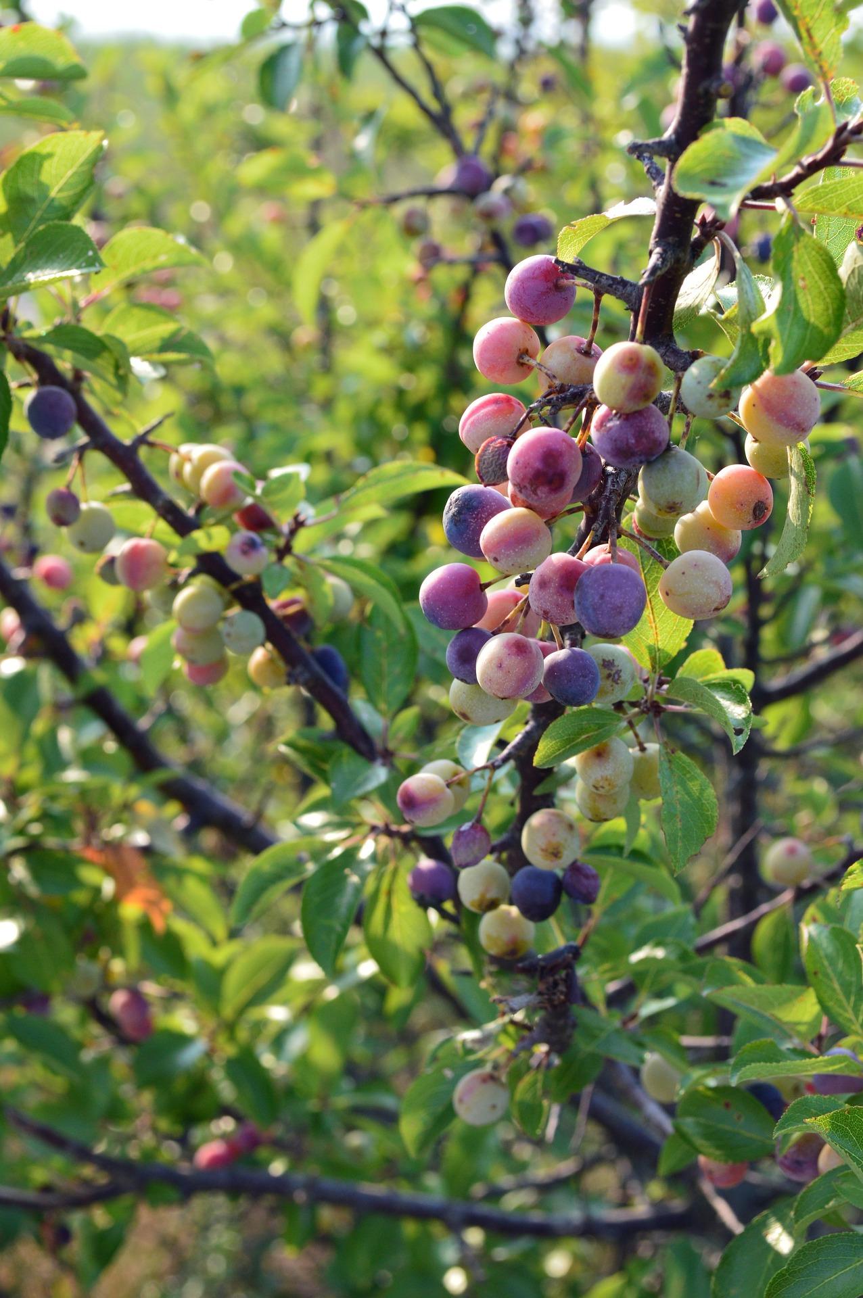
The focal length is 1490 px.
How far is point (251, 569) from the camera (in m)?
0.580
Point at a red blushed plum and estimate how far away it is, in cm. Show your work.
Position in the image: (544, 468)
Edge pixels: (535, 509), (553, 428)
Size in pixels = sqrt((553 - 535)^2 + (509 - 428)^2) = 83 px
Physical size ≈ 2.2 cm
Depth = focal length * physical size / size in pixels = 1490 * 2.2 / 83 = 39.5 cm
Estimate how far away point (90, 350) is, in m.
0.544
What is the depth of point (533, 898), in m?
0.507
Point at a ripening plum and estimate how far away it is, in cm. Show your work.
Position in the image: (780, 407)
Edge pixels: (741, 418), (819, 396)
Size in pixels = sqrt((819 - 741)^2 + (418 - 396)^2) = 81 px
Physical size ≈ 2.2 cm
Depth = focal length * physical size / size in pixels = 1490 * 2.2 / 81 = 40.5 cm
